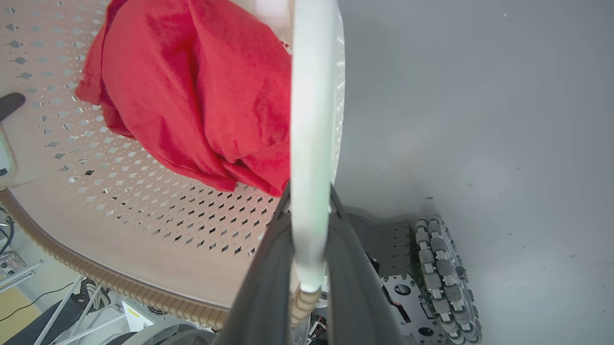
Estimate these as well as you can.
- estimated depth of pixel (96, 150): 9.8 inches.
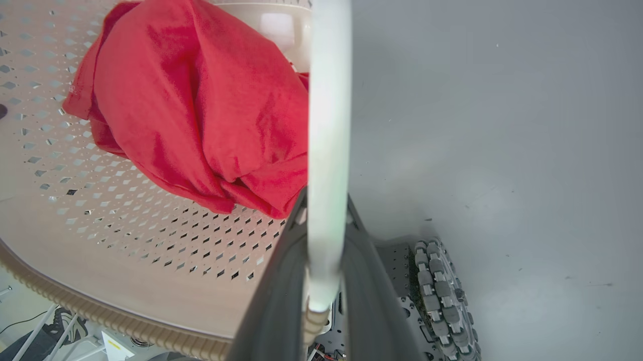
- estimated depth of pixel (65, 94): 9.8 inches.
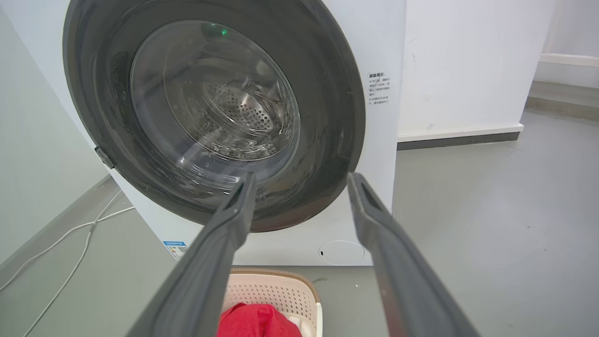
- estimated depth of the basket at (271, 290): 21.8 inches.
